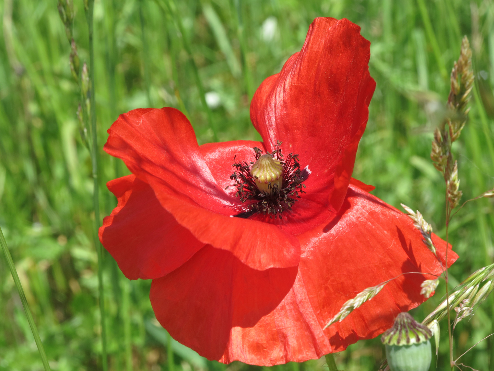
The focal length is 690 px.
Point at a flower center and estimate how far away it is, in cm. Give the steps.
Position in the image: (269, 183)
Edge pixels: (239, 197), (307, 167)
Size in pixels = sqrt((307 - 239)^2 + (197 - 167)^2) = 74 px
Actual size: about 1.9 cm
Distance = focal length * actual size / size in pixels = 690 * 1.9 / 74 = 17.7 cm
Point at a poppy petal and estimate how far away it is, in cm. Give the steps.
Position in the image: (303, 292)
Edge pixels: (165, 327), (454, 253)
Size in pixels = sqrt((454 - 165)^2 + (327 - 253)^2) = 298 px
Actual size: about 6.2 cm
Distance = focal length * actual size / size in pixels = 690 * 6.2 / 298 = 14.4 cm
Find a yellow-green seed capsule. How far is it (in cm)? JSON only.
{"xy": [268, 173], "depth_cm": 16.6}
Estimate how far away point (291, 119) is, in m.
0.17
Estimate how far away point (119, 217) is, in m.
0.16
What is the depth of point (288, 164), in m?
0.18
